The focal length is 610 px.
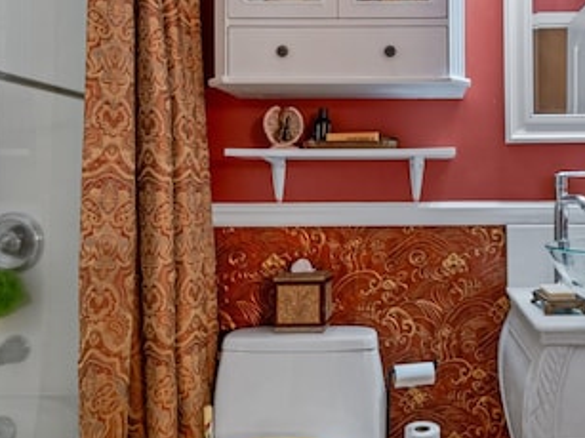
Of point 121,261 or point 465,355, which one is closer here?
point 121,261

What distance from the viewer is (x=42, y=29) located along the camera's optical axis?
67.1 inches

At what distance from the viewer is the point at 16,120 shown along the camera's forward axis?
165 centimetres

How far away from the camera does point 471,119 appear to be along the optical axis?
6.06 ft

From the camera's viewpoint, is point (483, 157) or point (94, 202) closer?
point (94, 202)

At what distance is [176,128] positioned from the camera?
161cm

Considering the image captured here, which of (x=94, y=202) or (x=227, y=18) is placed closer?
(x=94, y=202)

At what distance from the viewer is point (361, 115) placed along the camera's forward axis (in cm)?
189

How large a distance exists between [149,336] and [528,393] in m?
0.89

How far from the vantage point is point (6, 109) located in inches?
63.9

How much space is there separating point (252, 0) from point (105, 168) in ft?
2.04

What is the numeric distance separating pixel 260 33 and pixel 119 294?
77 centimetres

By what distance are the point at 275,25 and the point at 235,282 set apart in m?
0.79

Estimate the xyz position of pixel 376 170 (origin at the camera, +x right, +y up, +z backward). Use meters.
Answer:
(0.27, 0.16, -1.90)

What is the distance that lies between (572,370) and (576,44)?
1018 mm

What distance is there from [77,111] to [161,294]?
58 cm

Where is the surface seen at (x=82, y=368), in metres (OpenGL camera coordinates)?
(-0.46, -0.33, -1.45)

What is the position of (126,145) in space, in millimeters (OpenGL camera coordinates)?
(-372, 172, -1437)

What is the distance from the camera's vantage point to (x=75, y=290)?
5.59 feet

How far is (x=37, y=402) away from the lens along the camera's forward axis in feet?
5.37

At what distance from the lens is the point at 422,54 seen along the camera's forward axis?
63.1 inches
